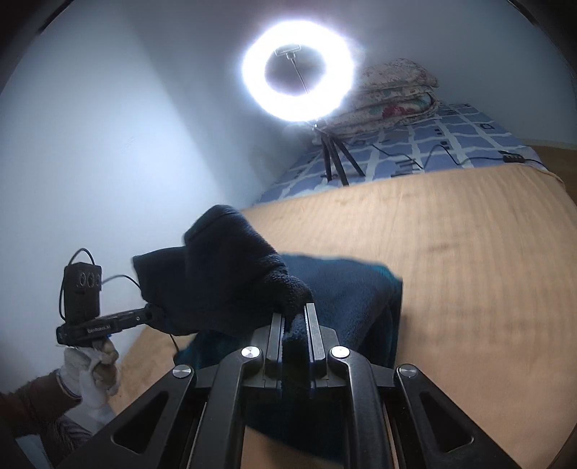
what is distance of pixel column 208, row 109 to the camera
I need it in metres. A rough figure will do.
0.63 metres

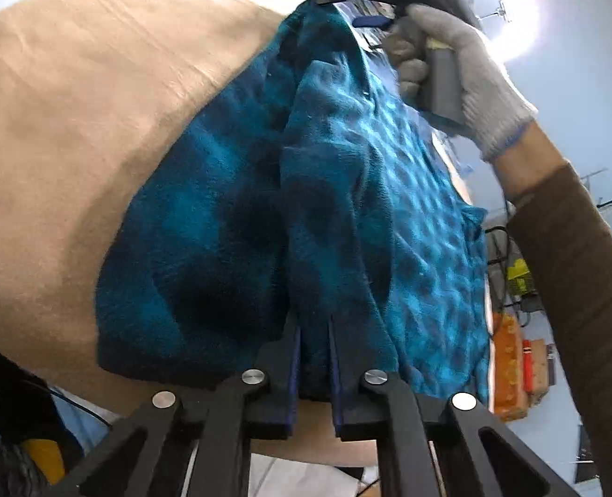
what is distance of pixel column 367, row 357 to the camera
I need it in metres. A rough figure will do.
0.09 metres

